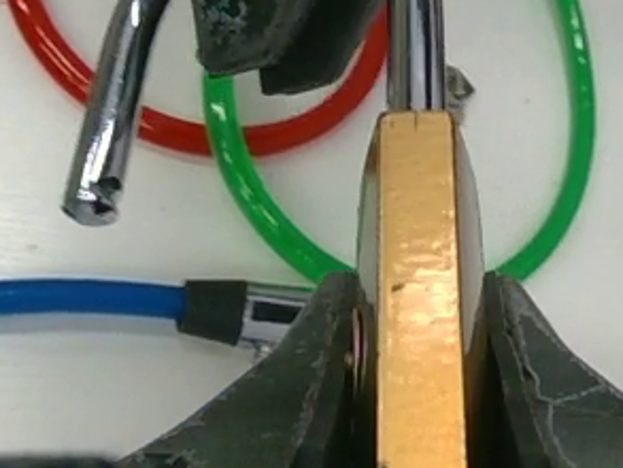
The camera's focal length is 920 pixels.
* **3D dist point column 156, row 247 to point column 13, row 56 (centimeters):** 9.1
* **point column 156, row 247 z distance from camera (centimeters):** 35.7
* **relative depth point column 37, row 137 wrt point column 456, row 347 (centimeters):** 26.5
* **distance from camera to point column 587, row 15 (centimeters):** 46.6
* **point column 568, row 466 vs point column 13, row 56 closest:** point column 568, row 466
* **estimated depth of point column 181, row 198 (centimeters):** 36.6
